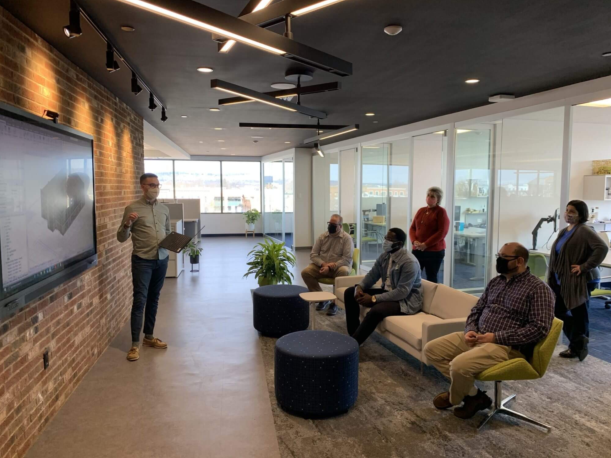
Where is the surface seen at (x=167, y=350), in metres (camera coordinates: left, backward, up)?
(1.36, -4.31, -1.19)

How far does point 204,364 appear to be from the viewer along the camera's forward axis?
3.96 metres

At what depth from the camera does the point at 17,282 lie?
2.41 metres

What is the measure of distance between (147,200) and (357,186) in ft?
17.7

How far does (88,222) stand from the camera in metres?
3.73

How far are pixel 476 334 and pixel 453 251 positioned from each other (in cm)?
350

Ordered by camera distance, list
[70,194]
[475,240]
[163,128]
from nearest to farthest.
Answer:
[70,194]
[475,240]
[163,128]

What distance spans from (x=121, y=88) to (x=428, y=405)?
13.8 ft

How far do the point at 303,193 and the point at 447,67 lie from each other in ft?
25.8

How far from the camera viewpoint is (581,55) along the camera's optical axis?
11.3ft

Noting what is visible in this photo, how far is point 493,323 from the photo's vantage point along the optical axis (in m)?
3.02

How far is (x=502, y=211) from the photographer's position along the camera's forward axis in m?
5.69

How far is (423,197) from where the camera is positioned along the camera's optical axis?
7.24 m

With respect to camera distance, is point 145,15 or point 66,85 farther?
point 66,85

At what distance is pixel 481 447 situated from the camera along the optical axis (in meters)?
2.67

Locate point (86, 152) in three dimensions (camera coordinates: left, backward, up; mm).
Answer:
(1837, -3679, 638)

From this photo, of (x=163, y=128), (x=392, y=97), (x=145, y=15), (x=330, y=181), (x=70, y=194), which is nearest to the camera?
(x=145, y=15)

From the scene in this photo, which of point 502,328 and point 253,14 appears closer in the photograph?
point 253,14

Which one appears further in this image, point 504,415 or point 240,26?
point 504,415

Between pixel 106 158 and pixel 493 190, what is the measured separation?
473cm

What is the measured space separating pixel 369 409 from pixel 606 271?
4.73 metres

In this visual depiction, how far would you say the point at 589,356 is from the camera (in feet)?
13.7

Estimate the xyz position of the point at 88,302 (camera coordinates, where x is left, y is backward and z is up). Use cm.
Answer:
(190, -384, -65)
